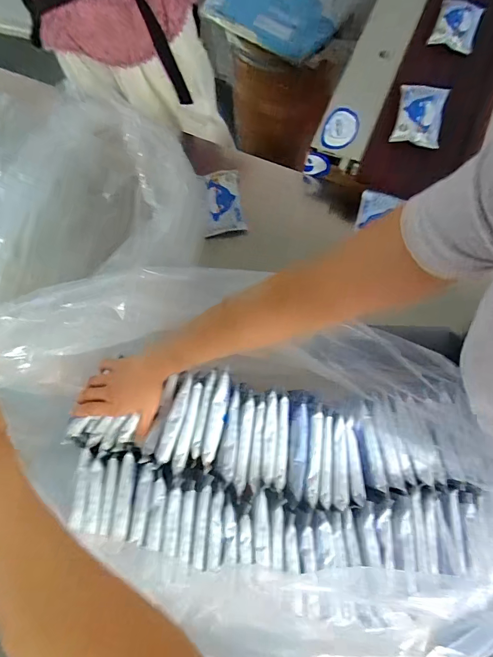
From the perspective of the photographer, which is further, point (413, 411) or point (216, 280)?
point (413, 411)

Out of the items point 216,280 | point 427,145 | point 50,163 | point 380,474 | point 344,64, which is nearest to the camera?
point 216,280

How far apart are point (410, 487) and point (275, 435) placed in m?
0.19

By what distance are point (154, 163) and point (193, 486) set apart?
0.59 m

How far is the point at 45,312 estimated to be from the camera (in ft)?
1.06

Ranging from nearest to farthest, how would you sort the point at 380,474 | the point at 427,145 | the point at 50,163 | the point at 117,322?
the point at 117,322
the point at 380,474
the point at 427,145
the point at 50,163

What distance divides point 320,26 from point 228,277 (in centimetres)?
118.0

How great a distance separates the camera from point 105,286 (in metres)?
0.36

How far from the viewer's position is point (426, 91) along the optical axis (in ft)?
2.37

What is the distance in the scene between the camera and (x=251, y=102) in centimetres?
125.9

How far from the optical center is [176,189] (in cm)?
75.1

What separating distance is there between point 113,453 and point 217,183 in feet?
1.84

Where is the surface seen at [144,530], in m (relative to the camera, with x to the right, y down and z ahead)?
(-0.131, 0.261, 0.480)

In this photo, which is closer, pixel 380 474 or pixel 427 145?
pixel 380 474

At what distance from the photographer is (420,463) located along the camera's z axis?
0.48m

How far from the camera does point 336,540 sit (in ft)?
1.52

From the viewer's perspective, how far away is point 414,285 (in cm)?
32.0

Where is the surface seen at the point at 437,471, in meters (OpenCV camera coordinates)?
(0.252, 0.189, 0.475)

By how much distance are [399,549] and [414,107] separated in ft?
2.51

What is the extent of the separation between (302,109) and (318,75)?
0.365ft

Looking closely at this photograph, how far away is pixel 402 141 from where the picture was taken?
693mm

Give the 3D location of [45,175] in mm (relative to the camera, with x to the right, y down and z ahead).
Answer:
(-418, -318, 790)

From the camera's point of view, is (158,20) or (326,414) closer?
(326,414)
